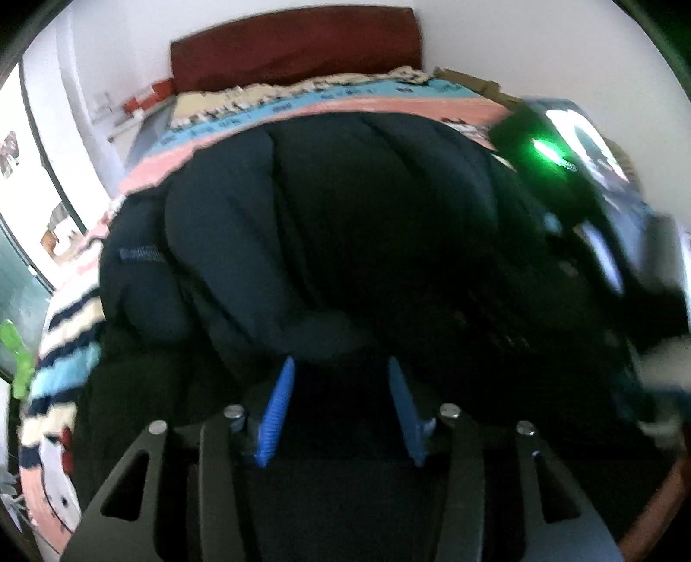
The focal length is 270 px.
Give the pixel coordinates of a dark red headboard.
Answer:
(298,48)

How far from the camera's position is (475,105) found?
2.489ft

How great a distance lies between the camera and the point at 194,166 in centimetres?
15.8

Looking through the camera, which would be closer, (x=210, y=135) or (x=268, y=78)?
(x=210, y=135)

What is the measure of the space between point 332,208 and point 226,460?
0.148 meters

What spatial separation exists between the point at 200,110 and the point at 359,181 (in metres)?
1.367

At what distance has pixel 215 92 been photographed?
3.370 feet

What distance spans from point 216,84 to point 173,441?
164.9 cm

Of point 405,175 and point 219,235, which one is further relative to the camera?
point 405,175

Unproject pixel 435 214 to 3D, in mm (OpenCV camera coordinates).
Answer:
(61, -50, 161)

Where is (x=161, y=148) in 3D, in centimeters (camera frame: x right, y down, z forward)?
(-71.8, -56.8, 76.3)

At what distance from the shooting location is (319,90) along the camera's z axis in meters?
0.958

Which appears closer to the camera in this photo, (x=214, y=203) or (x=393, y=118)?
(x=214, y=203)

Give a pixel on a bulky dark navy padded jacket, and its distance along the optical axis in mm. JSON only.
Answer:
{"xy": [346, 216], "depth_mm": 163}

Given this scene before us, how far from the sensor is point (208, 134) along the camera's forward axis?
0.763 m

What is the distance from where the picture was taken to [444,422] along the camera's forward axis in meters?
0.069

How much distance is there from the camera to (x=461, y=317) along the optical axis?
0.137m

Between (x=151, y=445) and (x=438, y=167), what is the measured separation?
21.1 cm

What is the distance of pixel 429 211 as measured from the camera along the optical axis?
0.530ft
